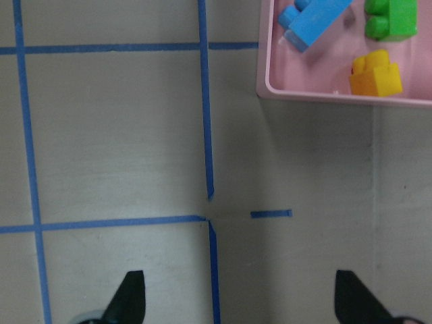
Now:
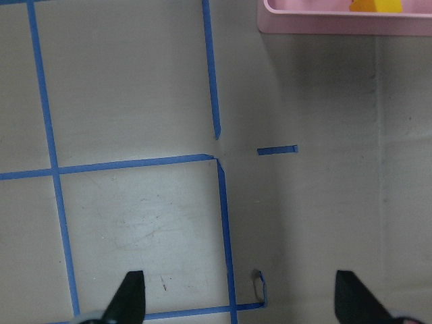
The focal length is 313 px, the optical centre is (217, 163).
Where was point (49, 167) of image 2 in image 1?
[31, 223]
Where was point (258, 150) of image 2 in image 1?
[251, 213]
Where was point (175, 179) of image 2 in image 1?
[164, 240]
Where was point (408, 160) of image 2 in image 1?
[400, 229]
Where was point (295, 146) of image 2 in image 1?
[289, 211]
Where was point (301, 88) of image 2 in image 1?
[297, 152]
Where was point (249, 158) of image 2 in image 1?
[242, 221]
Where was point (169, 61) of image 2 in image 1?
[164, 120]
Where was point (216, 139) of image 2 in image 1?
[209, 201]
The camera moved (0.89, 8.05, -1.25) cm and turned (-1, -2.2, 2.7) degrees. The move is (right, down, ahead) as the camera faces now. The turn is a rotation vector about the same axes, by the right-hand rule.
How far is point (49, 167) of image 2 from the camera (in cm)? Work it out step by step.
Same point in image 1: (31, 223)
Lens distortion: small
With the camera's turn undone = (31, 223) rotated by (1, 2.2, -2.7) degrees = (50, 224)
Disparity in y = 224 − 167 = 57 px
Pixels from centre = 224 − 163 = 61 px
Depth = (focal length × move down − pixels from centre × move ahead) ÷ disparity = (313 × 8.05 − 61 × (-1.25)) ÷ 57 = (2519.65 − (-76.25)) ÷ 57 = 2595.9 ÷ 57 = 45.5 cm
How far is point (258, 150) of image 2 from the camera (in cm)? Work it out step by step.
Same point in image 1: (251, 213)
Lens distortion: small
With the camera's turn undone = (251, 213) rotated by (1, 2.2, -2.7) degrees = (265, 206)
Disparity in y = 206 − 150 = 56 px
Pixels from centre = 206 − 163 = 43 px
Depth = (focal length × move down − pixels from centre × move ahead) ÷ disparity = (313 × 8.05 − 43 × (-1.25)) ÷ 56 = (2519.65 − (-53.75)) ÷ 56 = 2573.4 ÷ 56 = 46.0 cm
